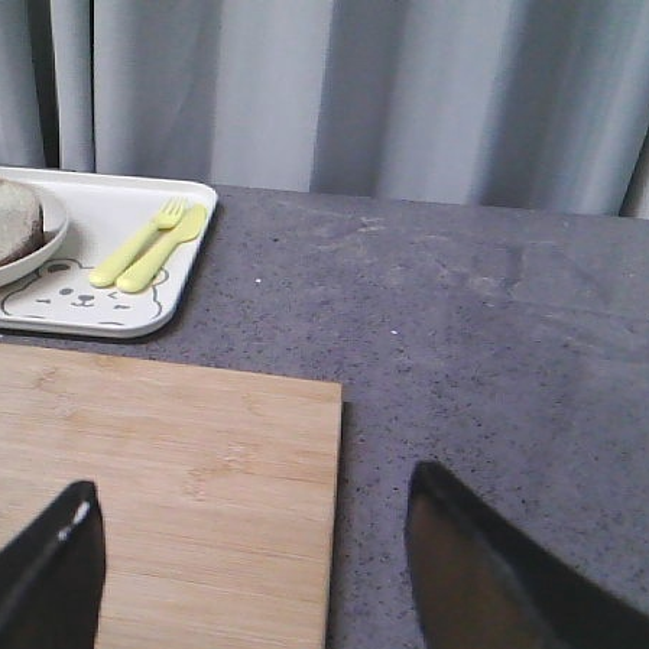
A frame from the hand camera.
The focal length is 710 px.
With respect to the gripper, is the cutting board near (80, 447) located on the left or on the right?
left
Along the gripper's axis, how far is the cutting board near (80, 447) ahead of the jaws?
22.7 cm
